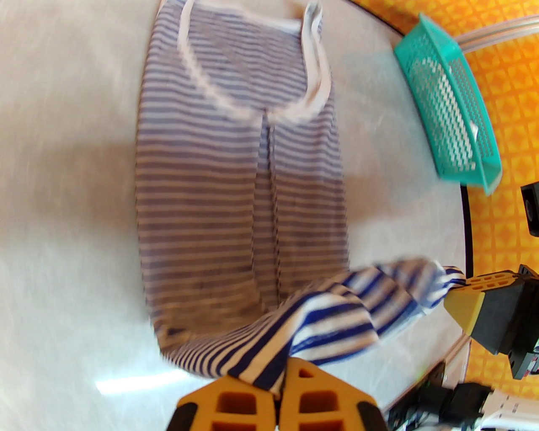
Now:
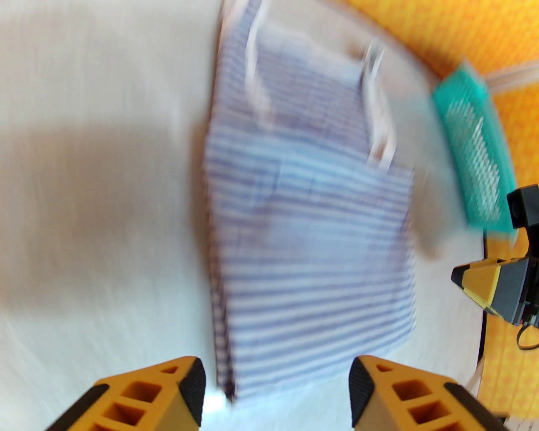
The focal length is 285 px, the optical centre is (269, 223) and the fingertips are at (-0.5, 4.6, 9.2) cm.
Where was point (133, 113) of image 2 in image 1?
[84, 81]
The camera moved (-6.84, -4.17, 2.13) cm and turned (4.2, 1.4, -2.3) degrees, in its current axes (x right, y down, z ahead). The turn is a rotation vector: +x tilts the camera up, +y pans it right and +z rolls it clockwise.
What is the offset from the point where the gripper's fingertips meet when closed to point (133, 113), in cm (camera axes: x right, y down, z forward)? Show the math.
In image 1: (84, 81)
Lens distortion: too large to triangulate
Depth by eye ~ 15.5 cm
Right of the camera ~ -8.8 cm
Down from the camera ~ -7.1 cm
Offset = (right, down, depth) - fingertips = (-8.8, -7.1, 15.5) - (-0.5, 4.6, 9.2) = (-8.3, -11.7, 6.3) cm
Would closing now pinch that exact spot? no
